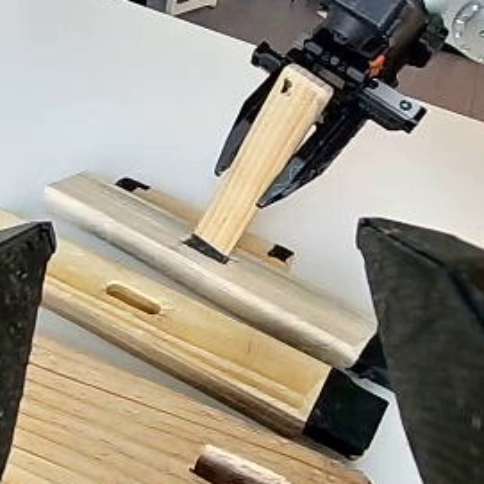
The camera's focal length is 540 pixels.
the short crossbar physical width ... 2.4 centimeters
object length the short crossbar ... 10.5 centimeters
